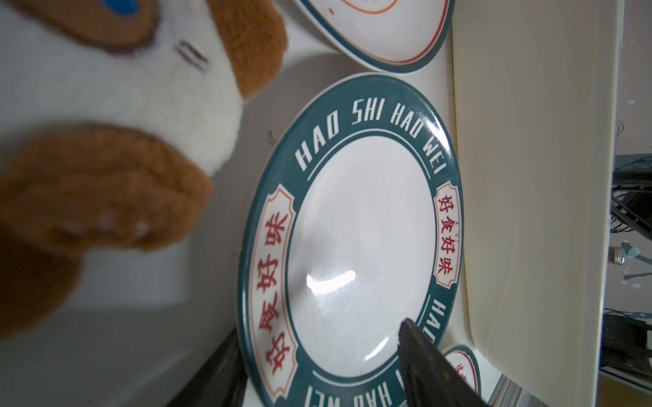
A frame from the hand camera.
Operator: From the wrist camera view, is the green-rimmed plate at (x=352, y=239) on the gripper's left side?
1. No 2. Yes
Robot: 1.
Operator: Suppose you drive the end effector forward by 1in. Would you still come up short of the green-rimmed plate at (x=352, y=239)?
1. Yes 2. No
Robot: 1.
